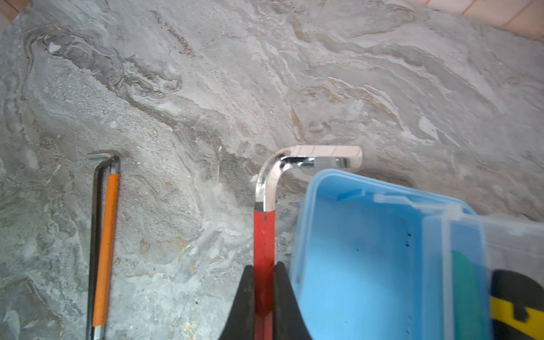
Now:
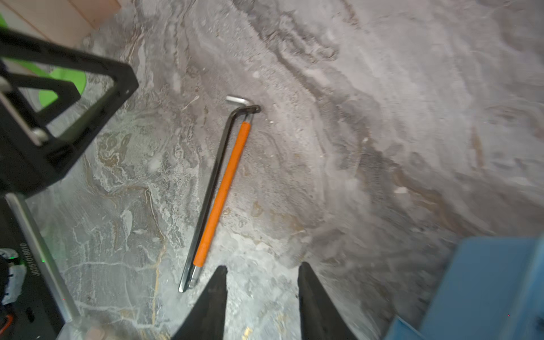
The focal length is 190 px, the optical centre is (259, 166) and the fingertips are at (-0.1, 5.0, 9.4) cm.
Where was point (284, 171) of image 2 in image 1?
[160, 201]
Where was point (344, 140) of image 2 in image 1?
[203, 155]
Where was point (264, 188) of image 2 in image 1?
[146, 225]
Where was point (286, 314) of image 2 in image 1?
[191, 322]
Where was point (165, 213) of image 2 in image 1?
[54, 293]
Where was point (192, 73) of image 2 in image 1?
[47, 145]
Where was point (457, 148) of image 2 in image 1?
[286, 129]
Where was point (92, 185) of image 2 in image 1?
out of view
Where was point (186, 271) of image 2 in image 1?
[89, 335]
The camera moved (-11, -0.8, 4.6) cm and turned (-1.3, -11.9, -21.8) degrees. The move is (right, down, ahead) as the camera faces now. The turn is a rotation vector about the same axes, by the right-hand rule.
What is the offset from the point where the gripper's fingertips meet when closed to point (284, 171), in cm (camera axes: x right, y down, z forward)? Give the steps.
Match in image 1: (160, 201)
Lens distortion: small
Corrected for the turn = (160, 201) rotated by (1.3, 11.9, 21.8) degrees = (201, 165)
Disparity in x = 201 − 284 = -83 px
Pixels from centre = 201 − 259 = -58 px
Depth = (focal length × move right − pixels from centre × move ahead) ÷ disparity = (190 × (-11) − (-58) × 4.6) ÷ (-83) = (-2090 − (-266.8)) ÷ (-83) = -1823.2 ÷ (-83) = 22.0 cm
Right of the camera = (x − centre x) × depth ÷ focal length = (284 − 259) × 22.0 ÷ 190 = 2.9 cm
Down from the camera = (y − centre y) × depth ÷ focal length = (171 − 166) × 22.0 ÷ 190 = 0.6 cm
From the fingertips = (right, down, depth) − fingertips = (2.9, 0.6, 22.0) − (-0.1, 5.0, 9.4) = (3.0, -4.4, 12.6) cm
Between the fingers? no
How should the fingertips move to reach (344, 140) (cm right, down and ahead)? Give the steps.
Match in image 1: (203, 155)
Lens distortion: small
Corrected for the turn = (203, 155) rotated by (1.3, 11.9, 21.8) degrees = (251, 139)
Disparity in x = 251 − 344 = -93 px
Pixels from centre = 251 − 259 = -8 px
Depth = (focal length × move right − pixels from centre × move ahead) ÷ disparity = (190 × (-11) − (-8) × 4.6) ÷ (-93) = (-2090 − (-36.8)) ÷ (-93) = -2053.2 ÷ (-93) = 22.1 cm
Right of the camera ≈ 9.9 cm
Down from the camera ≈ -2.8 cm
From the fingertips = (right, down, depth) − fingertips = (9.9, -2.8, 22.1) − (-0.1, 5.0, 9.4) = (10.0, -7.8, 12.7) cm
Between the fingers? no
